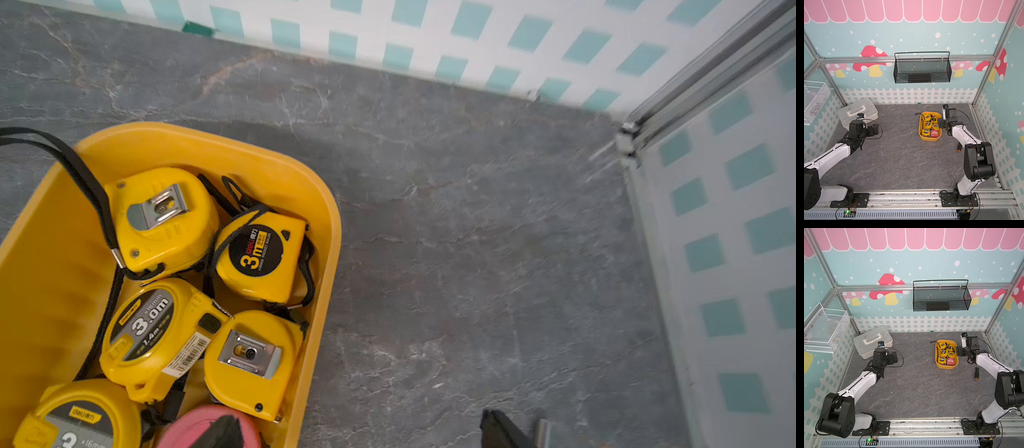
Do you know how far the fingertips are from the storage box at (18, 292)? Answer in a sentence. I'd put it at 7.9 inches.
